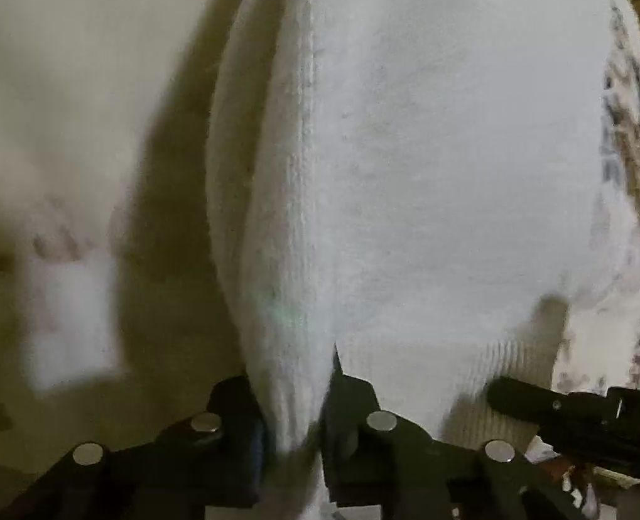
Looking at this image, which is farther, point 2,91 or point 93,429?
point 93,429

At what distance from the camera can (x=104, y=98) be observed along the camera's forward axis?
117 mm

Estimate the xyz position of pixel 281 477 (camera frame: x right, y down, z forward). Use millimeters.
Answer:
(-9, 57, 89)

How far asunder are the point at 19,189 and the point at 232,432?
117 mm

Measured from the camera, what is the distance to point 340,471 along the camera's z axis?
2.78 inches

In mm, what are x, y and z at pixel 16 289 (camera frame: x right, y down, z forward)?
(-113, 12, 111)

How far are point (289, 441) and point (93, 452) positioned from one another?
4.6 centimetres

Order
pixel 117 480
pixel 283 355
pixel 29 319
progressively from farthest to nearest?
pixel 29 319, pixel 283 355, pixel 117 480

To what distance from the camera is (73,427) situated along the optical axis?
12.1cm

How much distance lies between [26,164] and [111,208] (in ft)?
0.13

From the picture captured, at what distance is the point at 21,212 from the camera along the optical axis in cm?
11.0

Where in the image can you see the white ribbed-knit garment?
[412,122]

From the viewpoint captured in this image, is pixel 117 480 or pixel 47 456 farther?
pixel 47 456

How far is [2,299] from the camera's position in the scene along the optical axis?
108 millimetres

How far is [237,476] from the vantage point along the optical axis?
0.07 metres

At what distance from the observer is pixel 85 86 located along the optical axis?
11.3 centimetres

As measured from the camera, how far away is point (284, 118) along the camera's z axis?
0.294ft

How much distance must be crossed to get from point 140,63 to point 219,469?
0.441 ft
